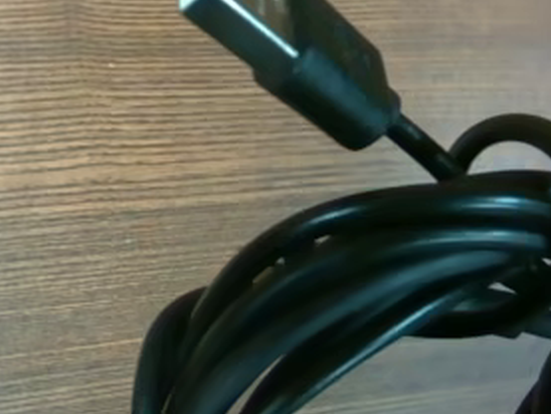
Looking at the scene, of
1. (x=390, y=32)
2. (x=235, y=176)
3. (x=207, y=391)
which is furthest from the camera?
(x=390, y=32)

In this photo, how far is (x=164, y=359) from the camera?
8.9cm

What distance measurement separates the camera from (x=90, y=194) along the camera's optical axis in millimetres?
215

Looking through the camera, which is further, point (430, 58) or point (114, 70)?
point (430, 58)

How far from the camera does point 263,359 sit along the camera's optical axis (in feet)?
0.281

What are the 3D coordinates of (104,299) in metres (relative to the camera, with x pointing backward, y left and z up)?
(-0.216, 0.059, -0.032)

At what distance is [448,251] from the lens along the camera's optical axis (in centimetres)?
9.2

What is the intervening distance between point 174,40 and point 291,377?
164 mm

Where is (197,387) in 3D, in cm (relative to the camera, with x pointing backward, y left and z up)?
(-8.4, 1.0, -2.4)

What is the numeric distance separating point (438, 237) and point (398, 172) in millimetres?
167

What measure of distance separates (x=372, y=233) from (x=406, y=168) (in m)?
0.169

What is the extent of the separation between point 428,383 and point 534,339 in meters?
0.050

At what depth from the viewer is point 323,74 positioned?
0.291 feet

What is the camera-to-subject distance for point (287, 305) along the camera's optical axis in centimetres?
8.8

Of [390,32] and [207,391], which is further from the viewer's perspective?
[390,32]

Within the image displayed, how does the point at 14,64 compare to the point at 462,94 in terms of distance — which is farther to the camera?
the point at 462,94

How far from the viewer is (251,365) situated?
85 mm

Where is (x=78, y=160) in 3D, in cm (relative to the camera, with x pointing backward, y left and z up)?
(-21.3, 6.7, 1.6)

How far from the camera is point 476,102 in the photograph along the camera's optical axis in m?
0.267

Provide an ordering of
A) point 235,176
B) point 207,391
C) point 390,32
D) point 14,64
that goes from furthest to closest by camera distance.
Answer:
point 390,32, point 235,176, point 14,64, point 207,391

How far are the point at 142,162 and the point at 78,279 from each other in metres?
0.046

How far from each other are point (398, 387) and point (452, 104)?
111mm

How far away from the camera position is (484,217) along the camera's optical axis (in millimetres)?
93
